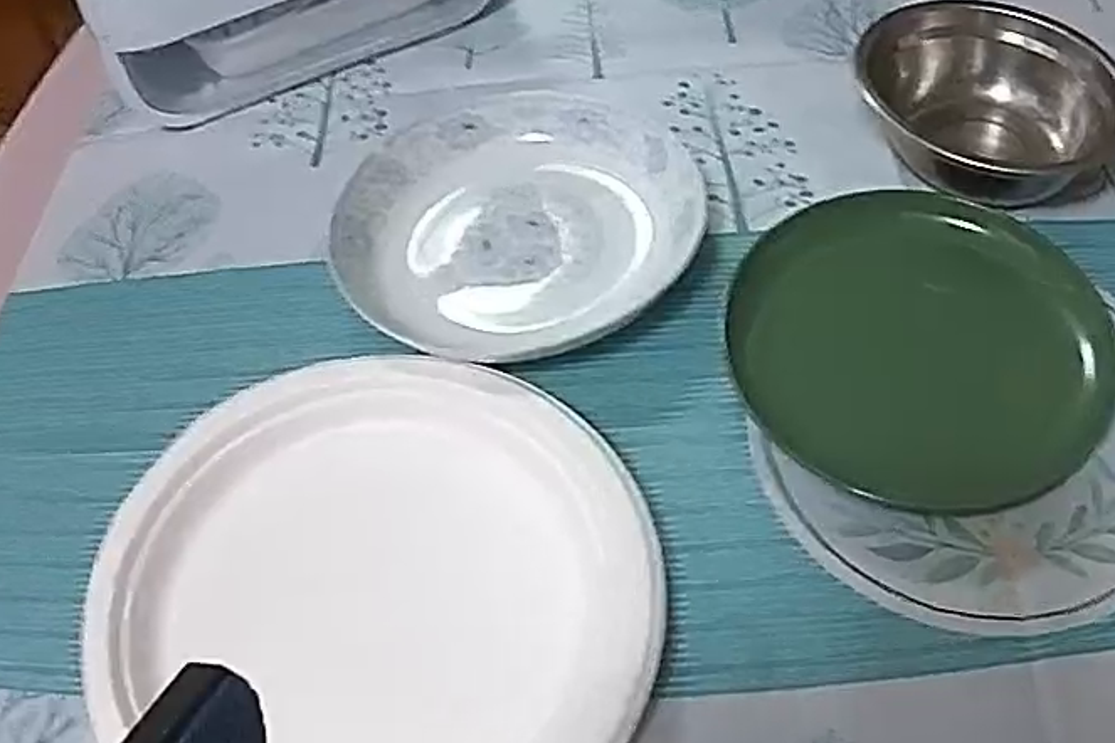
If this photo were printed as a transparency, would the green plate located at (920, 347) appear on the right or left when viewed face-down? Left.
Which side, right or left, should the arm veer to deliberately nudge the pale patterned plate located at (1078, 552)? Right.
